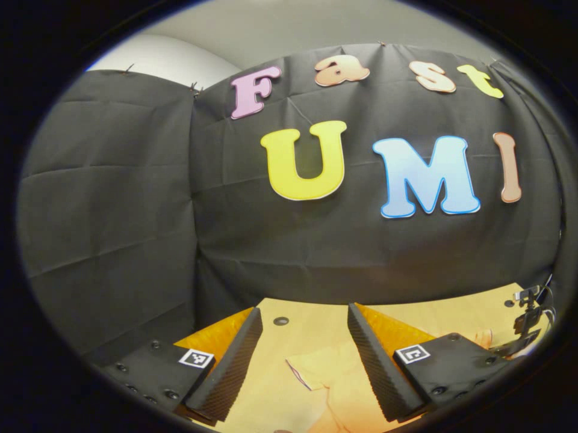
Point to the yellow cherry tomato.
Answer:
Not found.
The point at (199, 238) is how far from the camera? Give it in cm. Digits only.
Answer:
101.5
